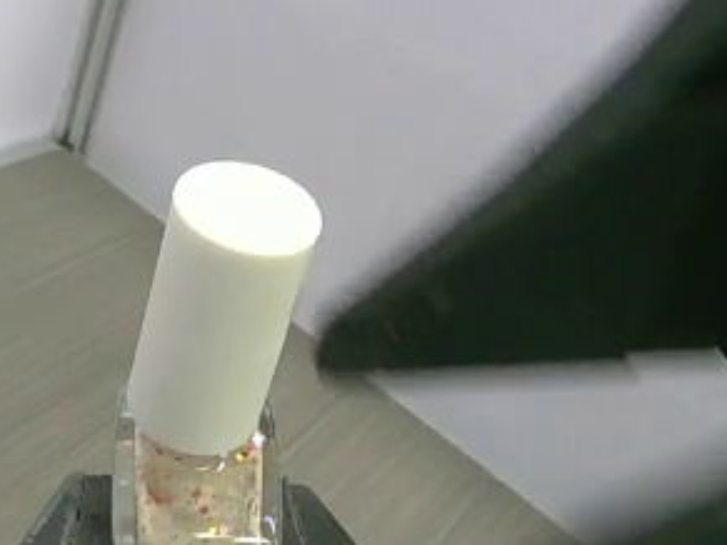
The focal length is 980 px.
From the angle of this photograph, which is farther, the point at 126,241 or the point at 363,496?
the point at 126,241

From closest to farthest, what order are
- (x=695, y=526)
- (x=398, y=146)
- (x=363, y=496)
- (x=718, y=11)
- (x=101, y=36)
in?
1. (x=695, y=526)
2. (x=718, y=11)
3. (x=363, y=496)
4. (x=398, y=146)
5. (x=101, y=36)

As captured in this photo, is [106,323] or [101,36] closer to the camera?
[106,323]

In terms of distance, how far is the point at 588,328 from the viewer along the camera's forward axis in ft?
0.568

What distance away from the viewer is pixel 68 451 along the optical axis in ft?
2.293

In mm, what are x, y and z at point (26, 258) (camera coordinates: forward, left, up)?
(852, 301, 13)

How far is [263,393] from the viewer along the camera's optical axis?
113 millimetres

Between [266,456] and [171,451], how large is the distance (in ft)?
0.040

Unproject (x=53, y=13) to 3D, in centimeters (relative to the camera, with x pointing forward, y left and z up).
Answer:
(94.6, 30.0, 25.0)

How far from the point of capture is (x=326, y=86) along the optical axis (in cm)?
90.3

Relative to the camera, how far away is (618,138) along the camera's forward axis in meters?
0.156

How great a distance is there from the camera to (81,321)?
2.686 ft

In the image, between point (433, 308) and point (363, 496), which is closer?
point (433, 308)

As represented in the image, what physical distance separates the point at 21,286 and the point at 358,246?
0.312 meters

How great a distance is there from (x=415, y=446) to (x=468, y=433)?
73 millimetres

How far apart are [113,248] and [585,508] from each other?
49.9 cm

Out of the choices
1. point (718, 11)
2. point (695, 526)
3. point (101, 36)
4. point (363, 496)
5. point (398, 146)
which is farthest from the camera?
point (101, 36)

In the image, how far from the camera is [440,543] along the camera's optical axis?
0.788 m

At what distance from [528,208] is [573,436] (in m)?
0.770

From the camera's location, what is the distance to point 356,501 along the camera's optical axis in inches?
30.94

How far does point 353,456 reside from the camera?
82.7 cm

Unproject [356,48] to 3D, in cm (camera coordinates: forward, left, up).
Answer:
(87.7, 0.9, 19.0)

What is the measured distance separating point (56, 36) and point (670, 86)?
0.906 meters
